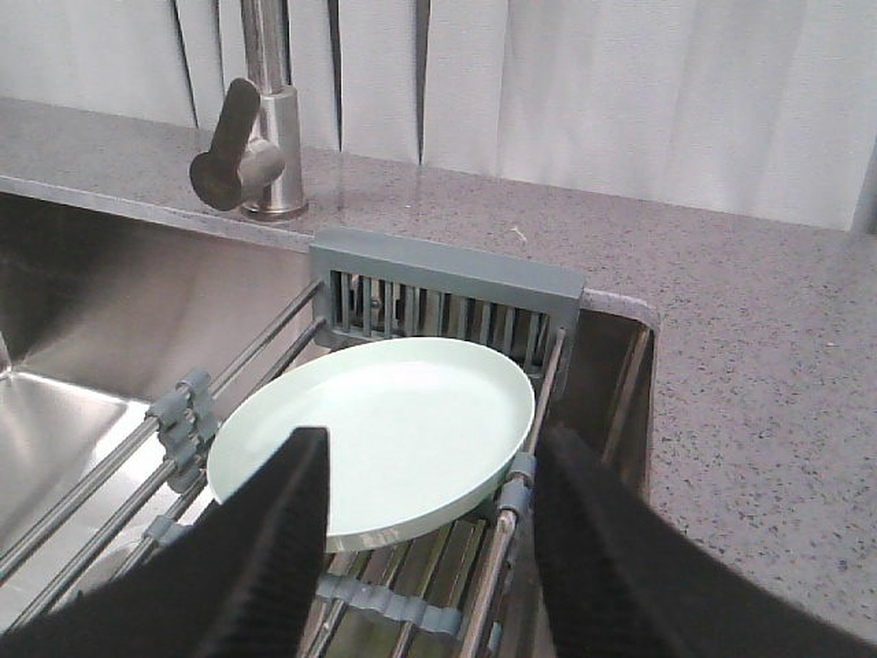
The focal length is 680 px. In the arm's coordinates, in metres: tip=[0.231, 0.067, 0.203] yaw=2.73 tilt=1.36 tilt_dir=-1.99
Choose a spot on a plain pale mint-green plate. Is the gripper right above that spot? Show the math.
Plain pale mint-green plate: at (377, 436)
Where the gripper would land: below the image
Error right in the image ≈ -0.022 m
Error up in the image ≈ 0.205 m
Image right, in the arm's axes = (cos(yaw), sin(yaw)) = (cos(2.73), sin(2.73)) = (-0.916, 0.400)
Image up, in the arm's axes = (-sin(yaw), cos(yaw)) = (-0.400, -0.916)
Move = error right × image right + error up × image up = -0.022 × (-0.916, 0.400) + 0.205 × (-0.400, -0.916) = (-0.062, -0.197) m
New position = tip + move = (0.231, 0.067) + (-0.062, -0.197) = (0.169, -0.130) m
Distance to move = √((-0.062)² + (-0.197)²) = 0.207 m
Lined up (within 0.02 m)? 0.207 ≥ 0.02, so no
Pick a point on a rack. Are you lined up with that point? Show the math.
Rack: at (446, 291)
Where the gripper would land: below the image
Error right in the image ≈ 0.017 m
Error up in the image ≈ 0.305 m
Image right, in the arm's axes = (cos(yaw), sin(yaw)) = (cos(2.73), sin(2.73)) = (-0.916, 0.400)
Image up, in the arm's axes = (-sin(yaw), cos(yaw)) = (-0.400, -0.916)
Move = error right × image right + error up × image up = 0.017 × (-0.916, 0.400) + 0.305 × (-0.400, -0.916) = (-0.138, -0.273) m
New position = tip + move = (0.231, 0.067) + (-0.138, -0.273) = (0.093, -0.206) m
Distance to move = √((-0.138)² + (-0.273)²) = 0.306 m
Lined up (within 0.02 m)? 0.306 ≥ 0.02, so no
